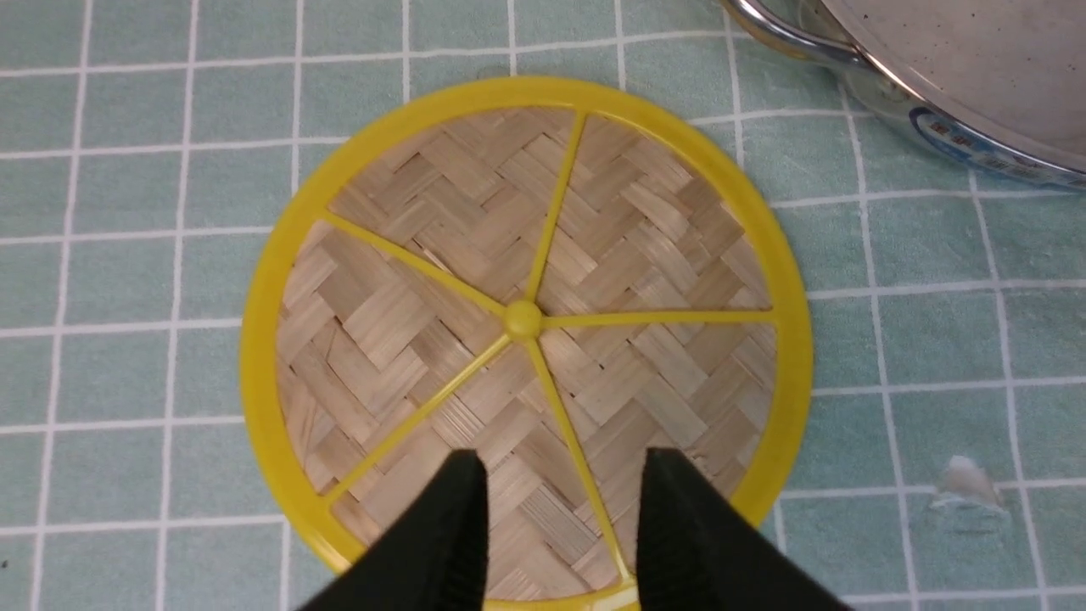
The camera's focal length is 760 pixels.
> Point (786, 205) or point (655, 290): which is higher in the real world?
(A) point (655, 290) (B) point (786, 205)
A
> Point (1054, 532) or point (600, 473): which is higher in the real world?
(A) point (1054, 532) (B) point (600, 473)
B
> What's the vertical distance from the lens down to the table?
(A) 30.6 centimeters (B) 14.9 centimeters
A
